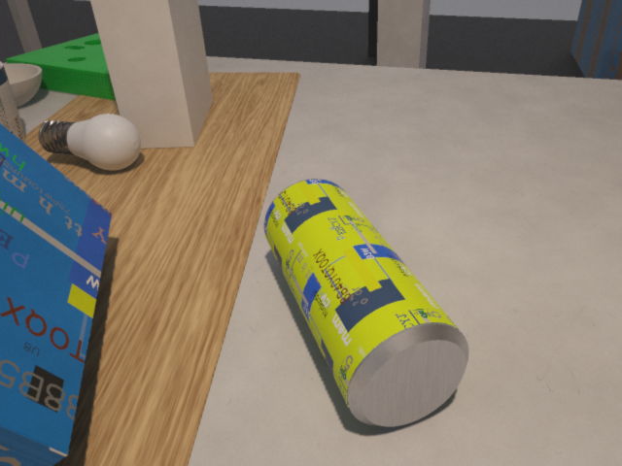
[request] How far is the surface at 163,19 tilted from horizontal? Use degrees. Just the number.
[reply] 90
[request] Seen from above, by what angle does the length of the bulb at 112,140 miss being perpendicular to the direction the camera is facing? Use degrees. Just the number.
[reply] 16
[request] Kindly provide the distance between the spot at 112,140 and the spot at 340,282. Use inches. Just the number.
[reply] 10.1
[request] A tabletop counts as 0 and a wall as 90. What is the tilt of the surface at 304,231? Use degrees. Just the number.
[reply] 35
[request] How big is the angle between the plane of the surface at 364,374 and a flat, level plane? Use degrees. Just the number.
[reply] 68
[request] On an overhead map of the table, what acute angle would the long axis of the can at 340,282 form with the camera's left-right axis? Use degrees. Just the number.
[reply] 72
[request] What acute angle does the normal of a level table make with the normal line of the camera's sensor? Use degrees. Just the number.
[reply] 57
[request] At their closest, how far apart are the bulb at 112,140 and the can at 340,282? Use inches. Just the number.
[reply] 6.5
